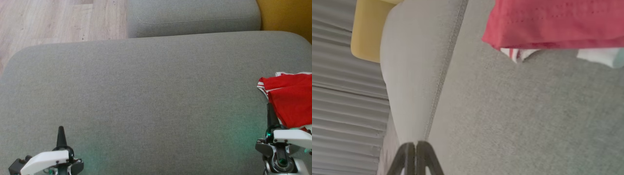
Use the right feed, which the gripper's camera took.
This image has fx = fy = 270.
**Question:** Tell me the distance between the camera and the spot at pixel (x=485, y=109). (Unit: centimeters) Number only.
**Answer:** 25

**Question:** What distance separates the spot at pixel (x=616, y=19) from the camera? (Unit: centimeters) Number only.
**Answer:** 12

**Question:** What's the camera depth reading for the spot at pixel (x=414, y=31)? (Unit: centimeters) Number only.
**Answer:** 85

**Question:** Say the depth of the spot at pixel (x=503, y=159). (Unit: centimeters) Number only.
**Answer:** 21

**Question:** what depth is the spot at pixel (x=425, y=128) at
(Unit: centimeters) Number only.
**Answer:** 61

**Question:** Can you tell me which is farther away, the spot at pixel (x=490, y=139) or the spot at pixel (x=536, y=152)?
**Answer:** spot at pixel (x=490, y=139)

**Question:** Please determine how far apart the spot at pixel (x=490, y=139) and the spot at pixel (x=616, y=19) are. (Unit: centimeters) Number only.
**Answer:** 13

